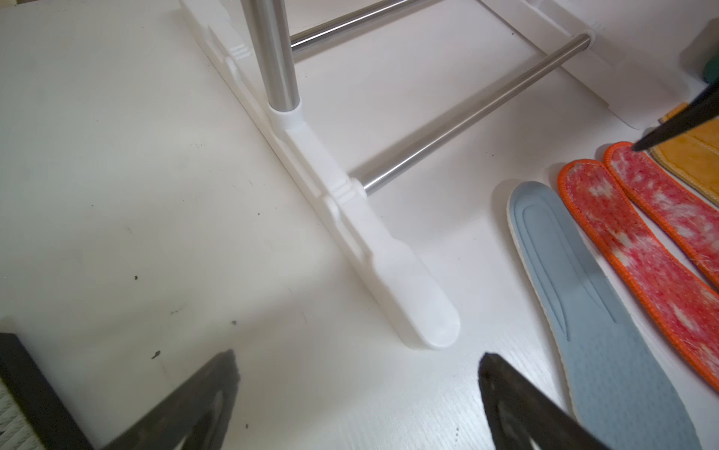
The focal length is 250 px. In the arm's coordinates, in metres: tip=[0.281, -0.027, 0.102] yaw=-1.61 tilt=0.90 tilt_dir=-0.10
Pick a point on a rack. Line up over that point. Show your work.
Rack: pixel (412, 308)
Spot straight below the gripper: (348, 356)
Gap right in the picture ≈ 0.037 m
Gap up in the picture ≈ 0.026 m
Picture right, in the arm's axes = (cos(yaw), sin(yaw)) = (cos(-1.61), sin(-1.61)) = (-0.039, -0.999)
Picture up, in the arm's axes = (-sin(yaw), cos(yaw)) = (0.999, -0.039)
Move = gap right × picture right + gap up × picture up = 0.037 × (-0.039, -0.999) + 0.026 × (0.999, -0.039) = (0.025, -0.038) m
Goal = tip + move = (0.281, -0.027) + (0.025, -0.038) = (0.306, -0.065) m
Distance to move = √(0.025² + (-0.038)²) = 0.045 m
Lined up already (within 0.02 m)? 0.045 ≥ 0.02, so no
